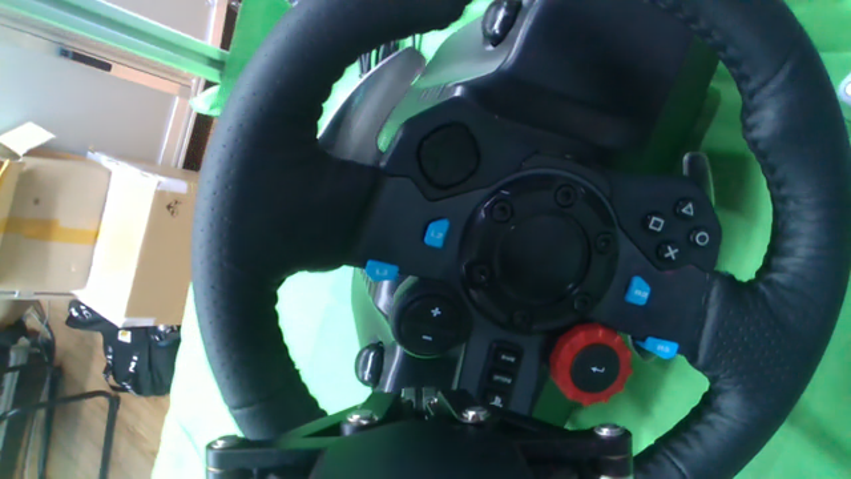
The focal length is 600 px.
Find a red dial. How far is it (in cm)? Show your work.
Location: (589, 359)
Opposite edges: (559, 387), (623, 340)
Size in the image = sqrt((623 - 559)**2 + (387 - 340)**2) = 79 px
Actual size ~ 3.5 cm
Distance from the camera = focal length * actual size / size in the image = 600 * 3.5 / 79 = 26.6 cm
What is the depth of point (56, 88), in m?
1.681
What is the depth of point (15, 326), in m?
3.116
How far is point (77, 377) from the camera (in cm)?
298.5
